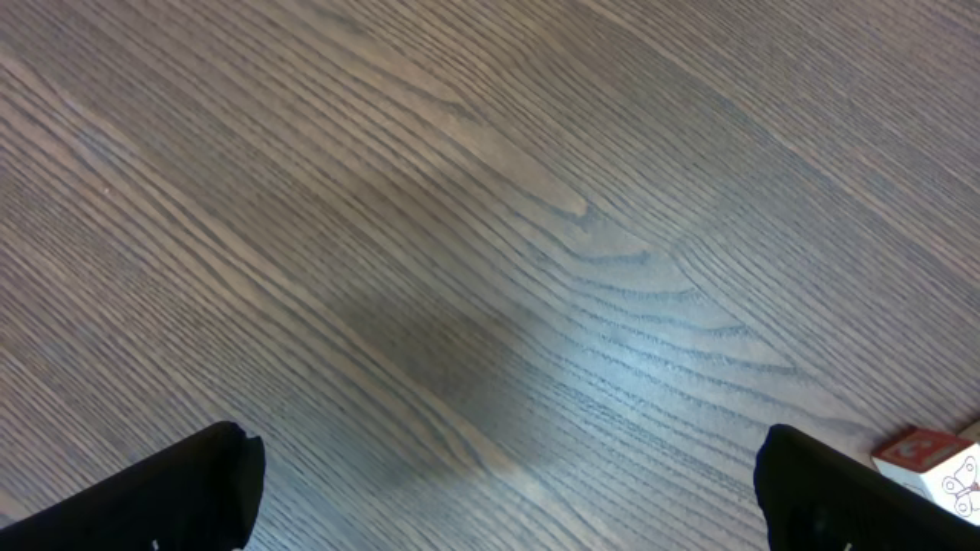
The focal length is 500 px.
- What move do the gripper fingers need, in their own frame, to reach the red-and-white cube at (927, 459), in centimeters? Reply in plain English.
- Go 19.8 centimetres right, 10.1 centimetres down and 9.4 centimetres forward.
